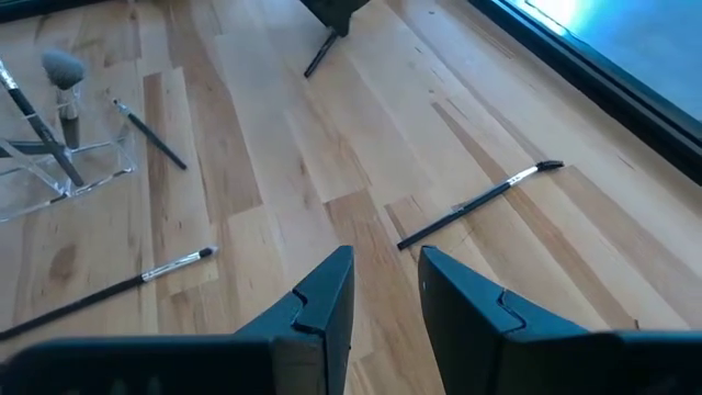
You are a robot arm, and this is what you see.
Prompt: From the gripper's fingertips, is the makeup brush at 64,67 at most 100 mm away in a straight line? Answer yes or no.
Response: No.

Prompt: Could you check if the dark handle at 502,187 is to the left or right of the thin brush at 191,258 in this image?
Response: Right.

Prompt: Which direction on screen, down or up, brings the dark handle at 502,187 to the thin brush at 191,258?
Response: Down.

